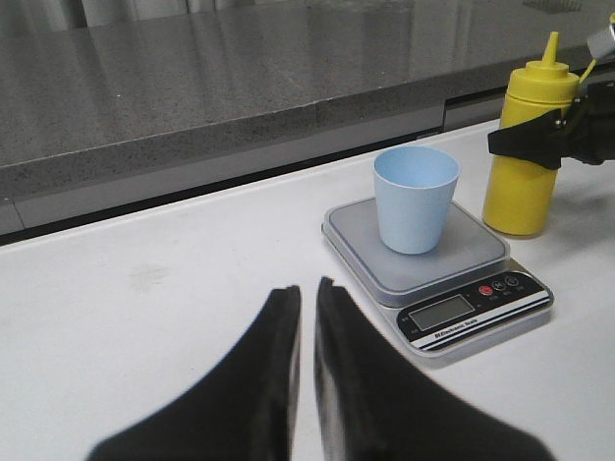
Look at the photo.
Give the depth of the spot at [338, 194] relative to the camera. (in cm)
The depth is 61.5 centimeters.
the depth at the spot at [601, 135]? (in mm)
Approximately 420 millimeters.
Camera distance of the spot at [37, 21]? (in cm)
101.3 centimeters from the camera.
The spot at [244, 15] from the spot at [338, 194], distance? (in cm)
Around 62.9 centimeters, point to point.
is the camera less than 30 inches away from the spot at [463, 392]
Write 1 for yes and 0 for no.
1
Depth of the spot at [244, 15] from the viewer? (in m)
It's roughly 1.042 meters from the lens.
